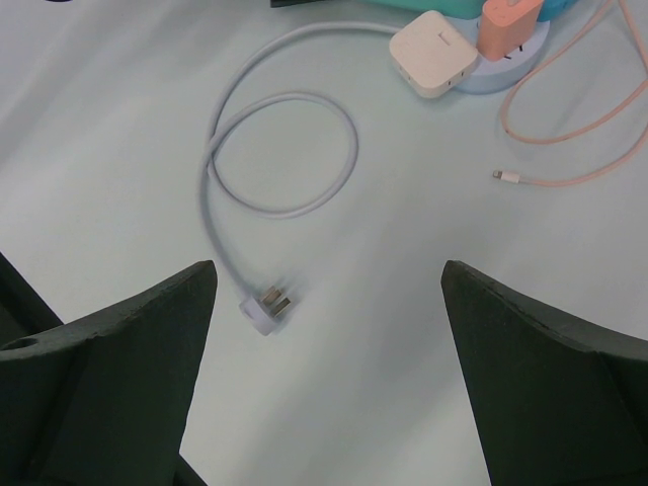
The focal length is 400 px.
depth to the spot at pixel column 580, row 374: 71 millimetres
depth to the spot at pixel column 453, row 117: 385 millimetres
3D distance between the spot at pixel column 225, row 238 and the spot at pixel column 470, row 295: 313 millimetres
